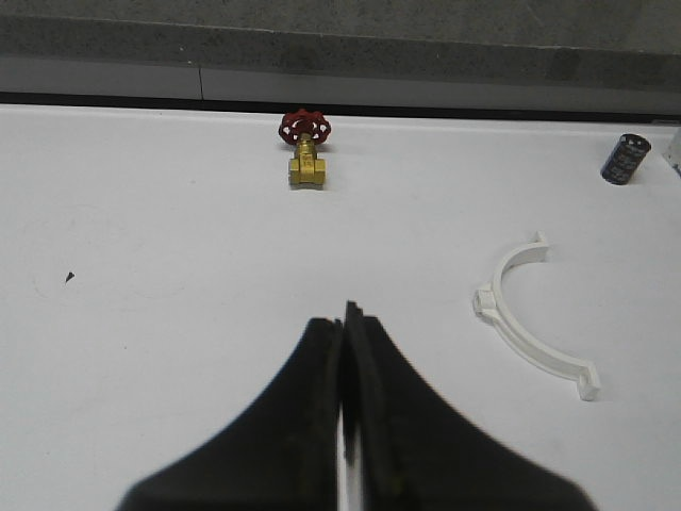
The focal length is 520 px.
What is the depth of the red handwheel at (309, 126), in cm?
52.0
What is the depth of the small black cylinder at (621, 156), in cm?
52.0
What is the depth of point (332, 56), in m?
0.54
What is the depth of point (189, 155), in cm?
51.7
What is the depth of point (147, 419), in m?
0.34
